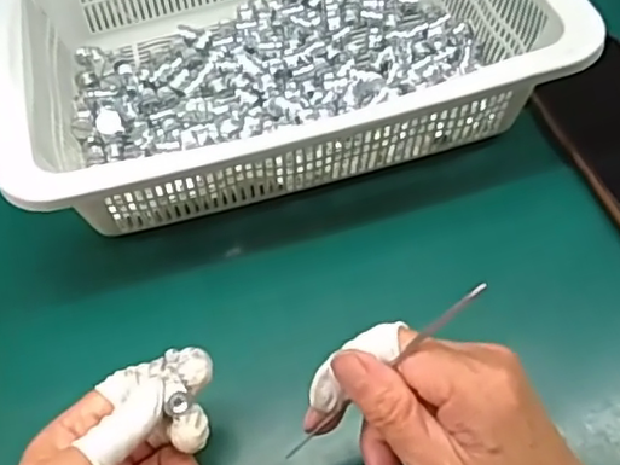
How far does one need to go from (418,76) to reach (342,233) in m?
0.115

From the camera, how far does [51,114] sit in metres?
0.431

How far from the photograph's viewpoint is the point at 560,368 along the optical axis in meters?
0.385

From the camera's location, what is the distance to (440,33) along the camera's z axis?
0.492m

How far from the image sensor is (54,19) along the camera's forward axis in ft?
1.623

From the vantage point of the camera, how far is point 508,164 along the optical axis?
461 millimetres

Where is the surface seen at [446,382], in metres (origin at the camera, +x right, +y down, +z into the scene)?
(0.046, 0.051, 0.268)

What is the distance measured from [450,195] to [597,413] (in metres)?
0.144

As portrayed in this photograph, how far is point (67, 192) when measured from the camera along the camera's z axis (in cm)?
36.2

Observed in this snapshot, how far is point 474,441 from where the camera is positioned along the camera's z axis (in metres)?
0.267

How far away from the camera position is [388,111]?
420 millimetres

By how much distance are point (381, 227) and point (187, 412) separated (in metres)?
0.176

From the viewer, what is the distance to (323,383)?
0.293 m

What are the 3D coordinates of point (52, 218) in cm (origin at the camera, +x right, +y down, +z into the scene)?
(-16.5, -1.0, 44.8)

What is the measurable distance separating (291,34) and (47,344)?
10.49 inches

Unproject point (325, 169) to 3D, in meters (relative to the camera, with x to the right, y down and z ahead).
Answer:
(0.008, -0.039, 0.431)
